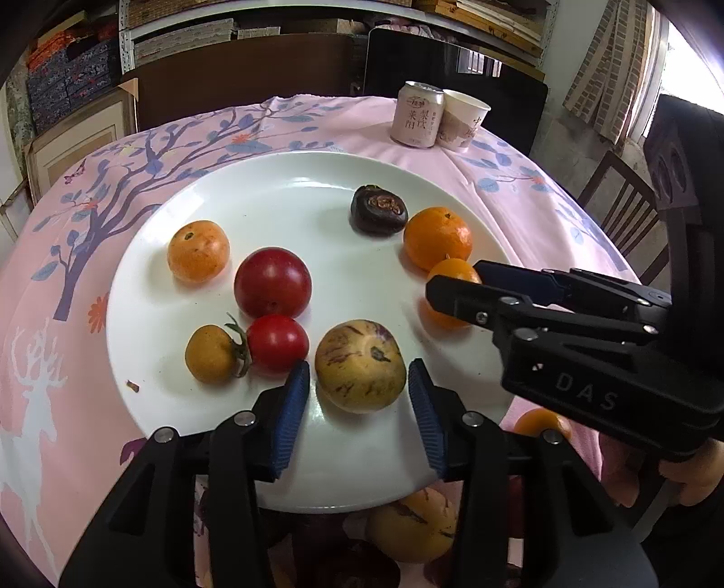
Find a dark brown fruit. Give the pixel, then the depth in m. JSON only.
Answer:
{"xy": [379, 210], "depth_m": 0.196}

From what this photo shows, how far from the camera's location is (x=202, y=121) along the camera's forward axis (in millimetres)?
338

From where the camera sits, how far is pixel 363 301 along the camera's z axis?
0.565 feet

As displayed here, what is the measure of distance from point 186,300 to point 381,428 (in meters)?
0.14

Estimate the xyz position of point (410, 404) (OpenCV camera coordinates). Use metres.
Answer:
(0.025, 0.051, 0.125)

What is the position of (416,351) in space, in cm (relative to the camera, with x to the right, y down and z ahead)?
(3.4, 3.1, 15.6)

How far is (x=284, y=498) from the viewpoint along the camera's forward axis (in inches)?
3.14

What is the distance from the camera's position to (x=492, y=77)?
0.83 metres

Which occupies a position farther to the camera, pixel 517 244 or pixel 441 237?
pixel 517 244

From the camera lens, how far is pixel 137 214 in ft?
0.66

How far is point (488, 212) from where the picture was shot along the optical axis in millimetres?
264

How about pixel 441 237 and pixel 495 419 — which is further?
pixel 441 237

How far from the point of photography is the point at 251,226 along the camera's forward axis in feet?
0.64

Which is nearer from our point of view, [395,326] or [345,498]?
[345,498]

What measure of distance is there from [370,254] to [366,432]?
122 millimetres

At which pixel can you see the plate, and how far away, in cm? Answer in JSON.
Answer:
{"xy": [162, 301], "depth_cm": 14.5}

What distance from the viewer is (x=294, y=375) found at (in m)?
0.10

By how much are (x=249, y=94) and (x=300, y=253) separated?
0.99 meters

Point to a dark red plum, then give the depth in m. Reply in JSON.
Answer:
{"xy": [273, 282], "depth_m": 0.129}
